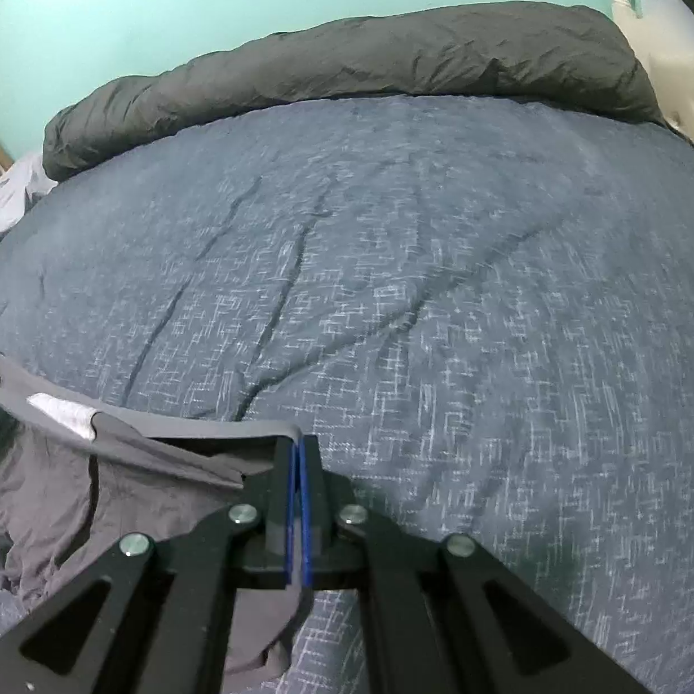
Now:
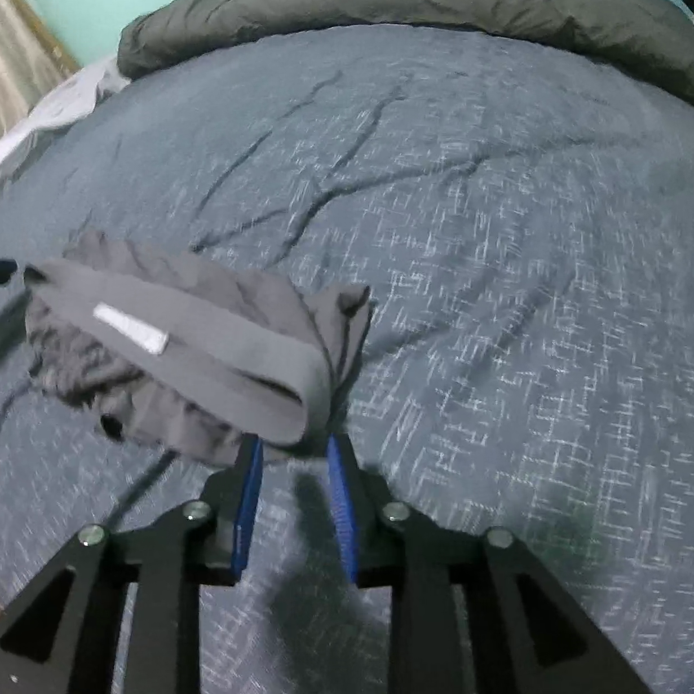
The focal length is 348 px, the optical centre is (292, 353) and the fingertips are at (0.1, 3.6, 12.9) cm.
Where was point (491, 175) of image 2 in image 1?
[433, 325]
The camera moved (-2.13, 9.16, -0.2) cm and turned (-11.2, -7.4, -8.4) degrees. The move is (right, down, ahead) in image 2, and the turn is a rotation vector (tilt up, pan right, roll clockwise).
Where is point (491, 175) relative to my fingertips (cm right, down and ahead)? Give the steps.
In image 1: (433, 325)
Lens distortion: too large to triangulate
Depth by eye ≈ 20.9 cm
Right of the camera ≈ 15.4 cm
Down from the camera ≈ -13.8 cm
From the fingertips = (right, down, depth) − fingertips = (15.4, -13.8, 20.9) − (0.1, 3.6, 12.9) = (15.3, -17.4, 8.0) cm
Between the fingers? no
